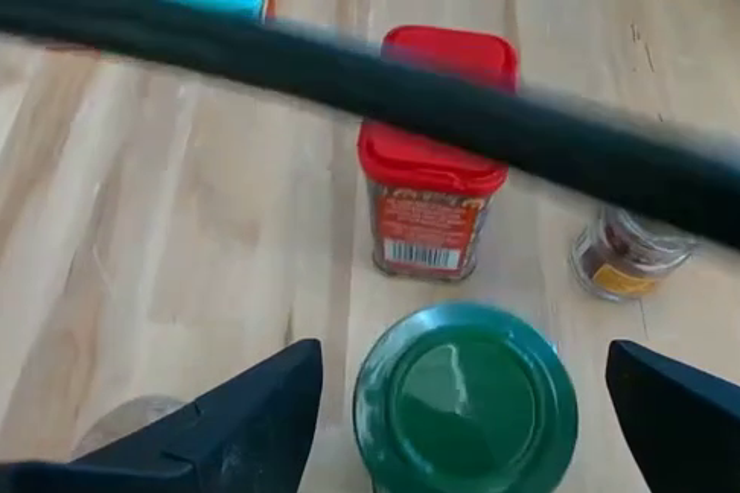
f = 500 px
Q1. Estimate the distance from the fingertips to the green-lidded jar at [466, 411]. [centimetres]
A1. 1.6 cm

